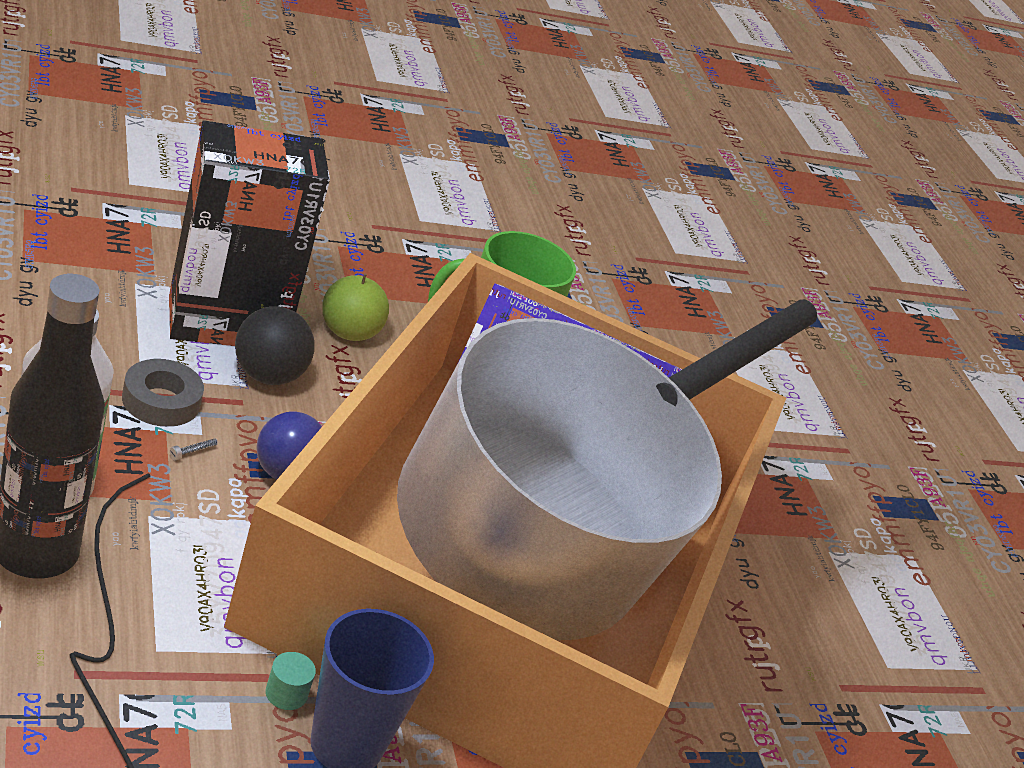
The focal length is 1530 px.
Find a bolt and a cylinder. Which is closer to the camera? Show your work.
Bolt: at (179, 451), depth ≈ 119.8 cm
Cylinder: at (290, 680), depth ≈ 103.1 cm
Comparison: 103.1 < 119.8
Closer to the camera: cylinder
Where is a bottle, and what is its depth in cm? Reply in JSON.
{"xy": [52, 439], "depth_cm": 99.4}
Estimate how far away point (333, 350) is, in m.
1.374
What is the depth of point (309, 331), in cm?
129.2
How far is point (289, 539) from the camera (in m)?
1.020
